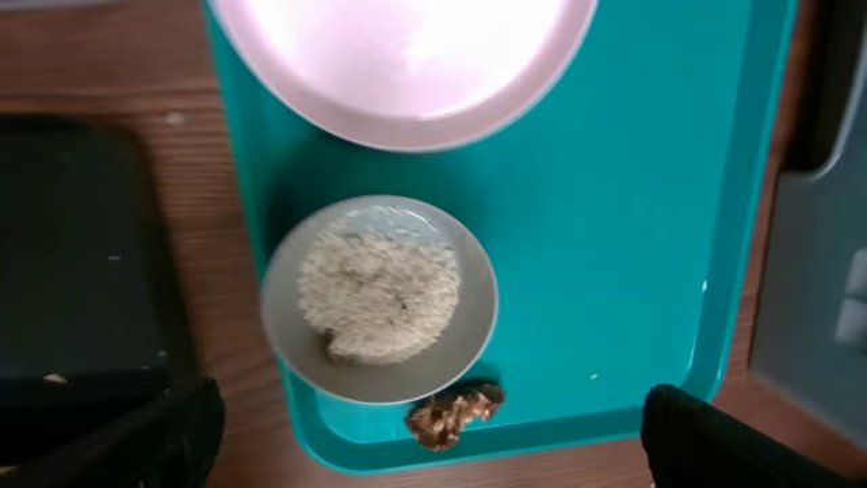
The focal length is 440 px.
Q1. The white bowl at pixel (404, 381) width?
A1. 12.5 cm.

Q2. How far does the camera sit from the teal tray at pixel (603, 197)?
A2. 27.5 cm.

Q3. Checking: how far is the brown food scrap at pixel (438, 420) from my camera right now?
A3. 28.9 cm.

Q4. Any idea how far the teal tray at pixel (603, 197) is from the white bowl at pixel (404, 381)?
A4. 16.7 cm.

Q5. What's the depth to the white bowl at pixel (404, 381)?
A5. 26.1 cm.

